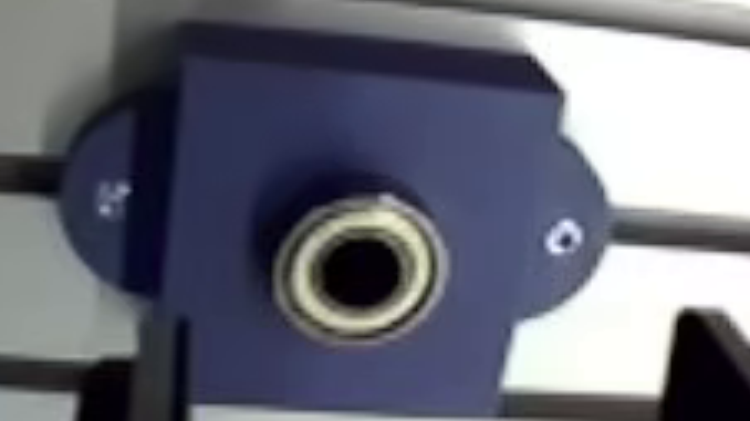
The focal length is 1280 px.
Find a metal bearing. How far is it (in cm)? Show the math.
Location: (363, 246)
Edges: (273, 270), (446, 270)
Size in the image = 446 - 273 = 173 px
Actual size ≈ 3.4 cm
Depth = focal length * actual size / size in the image = 1280 * 3.4 / 173 = 25.2 cm
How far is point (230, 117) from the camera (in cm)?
24.1
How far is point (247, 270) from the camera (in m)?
0.26
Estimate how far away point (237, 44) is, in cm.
24.6
